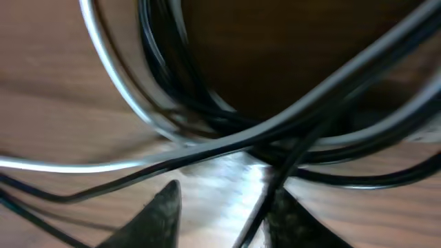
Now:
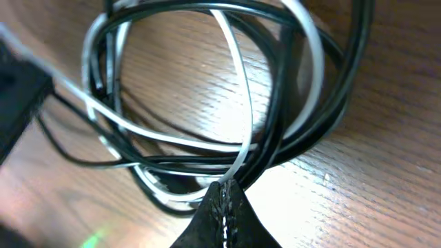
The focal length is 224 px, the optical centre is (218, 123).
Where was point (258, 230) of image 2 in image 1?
on the gripper
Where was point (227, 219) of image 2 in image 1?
on the gripper
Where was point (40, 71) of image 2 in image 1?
moved
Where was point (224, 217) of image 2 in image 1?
on the gripper
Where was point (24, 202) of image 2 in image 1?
out of view
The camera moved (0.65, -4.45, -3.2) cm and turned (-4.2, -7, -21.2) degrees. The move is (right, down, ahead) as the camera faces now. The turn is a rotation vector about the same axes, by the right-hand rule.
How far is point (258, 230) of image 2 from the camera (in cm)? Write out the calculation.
Same point in image 1: it moves with the camera, so can't triangulate
Depth by eye ~ 5.8 cm
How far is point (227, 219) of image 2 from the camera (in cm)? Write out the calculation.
Same point in image 1: it moves with the camera, so can't triangulate
Depth by eye ~ 6.9 cm
